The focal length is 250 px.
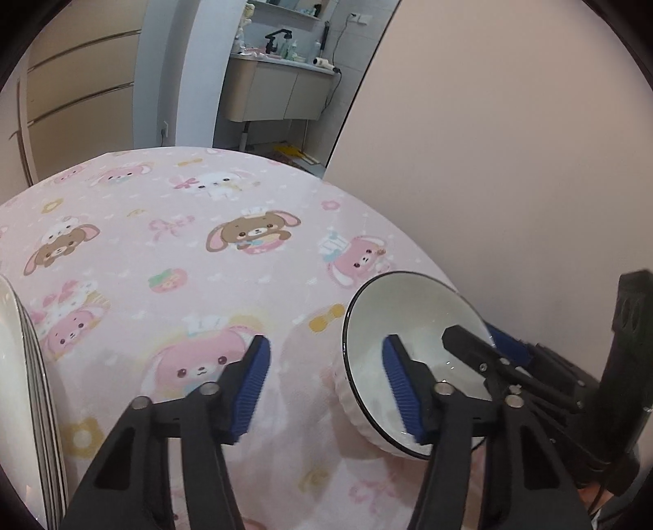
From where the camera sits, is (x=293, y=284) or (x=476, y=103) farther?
(x=476, y=103)

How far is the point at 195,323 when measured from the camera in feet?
0.492

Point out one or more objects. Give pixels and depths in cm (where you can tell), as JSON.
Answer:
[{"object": "bowl", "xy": [412, 350]}, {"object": "plain wall", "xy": [510, 163], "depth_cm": 26.4}]

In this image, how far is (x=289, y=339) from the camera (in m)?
0.167

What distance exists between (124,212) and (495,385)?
0.323 meters

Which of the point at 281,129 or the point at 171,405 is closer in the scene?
the point at 171,405

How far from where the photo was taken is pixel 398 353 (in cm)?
9.7

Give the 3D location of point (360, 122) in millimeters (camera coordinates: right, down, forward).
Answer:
(63, -280, 396)

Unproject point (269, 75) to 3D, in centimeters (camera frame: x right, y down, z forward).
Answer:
(-31.9, -111.7, 104.5)

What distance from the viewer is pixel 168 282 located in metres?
0.161

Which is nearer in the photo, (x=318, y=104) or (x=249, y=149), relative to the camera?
(x=318, y=104)

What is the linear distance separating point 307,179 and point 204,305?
225 millimetres

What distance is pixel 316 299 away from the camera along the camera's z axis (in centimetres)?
19.8

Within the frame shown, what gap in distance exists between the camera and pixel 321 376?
0.515 feet

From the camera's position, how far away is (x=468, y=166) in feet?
1.026

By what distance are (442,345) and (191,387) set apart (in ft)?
0.547

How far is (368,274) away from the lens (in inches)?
9.30

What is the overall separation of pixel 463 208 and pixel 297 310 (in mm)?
320
